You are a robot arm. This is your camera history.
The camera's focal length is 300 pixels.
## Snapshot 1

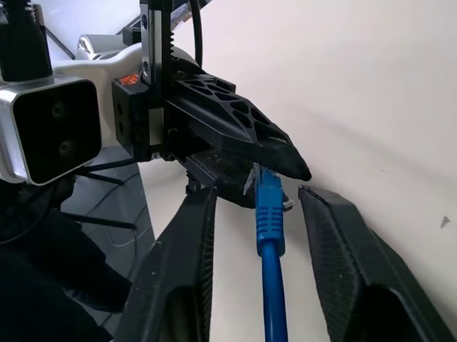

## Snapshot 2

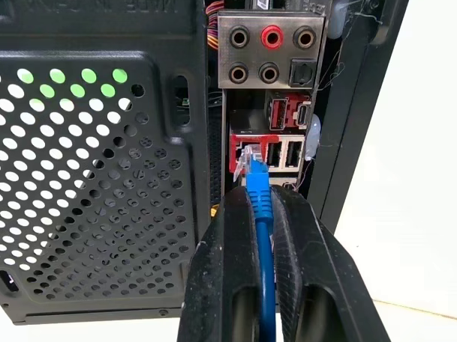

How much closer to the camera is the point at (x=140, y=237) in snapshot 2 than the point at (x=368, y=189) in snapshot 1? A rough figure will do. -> 54 millimetres.
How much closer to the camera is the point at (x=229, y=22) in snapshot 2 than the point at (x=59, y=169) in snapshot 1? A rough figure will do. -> 46 millimetres.
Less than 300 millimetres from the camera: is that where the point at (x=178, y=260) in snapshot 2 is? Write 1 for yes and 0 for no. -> 1
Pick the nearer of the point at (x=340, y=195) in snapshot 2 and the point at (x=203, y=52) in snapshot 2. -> The point at (x=203, y=52) in snapshot 2.
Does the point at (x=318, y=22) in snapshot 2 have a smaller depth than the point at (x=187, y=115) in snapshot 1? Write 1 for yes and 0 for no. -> 1
